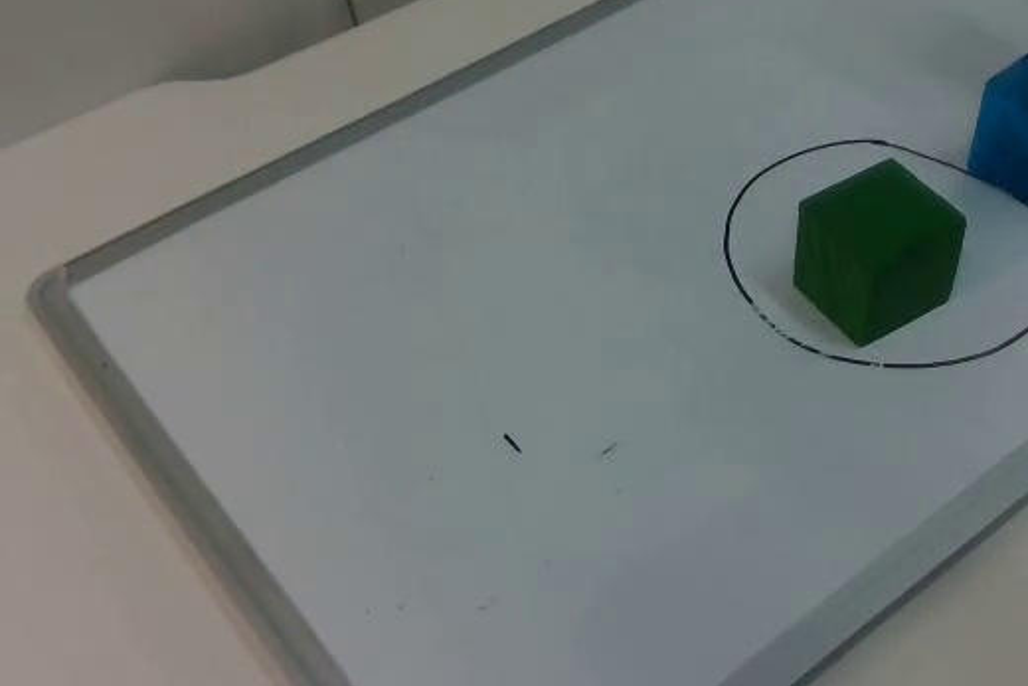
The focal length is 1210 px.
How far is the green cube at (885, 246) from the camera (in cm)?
51.2
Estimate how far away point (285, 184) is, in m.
0.627
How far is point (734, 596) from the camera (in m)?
0.448
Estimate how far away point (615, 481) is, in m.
0.486
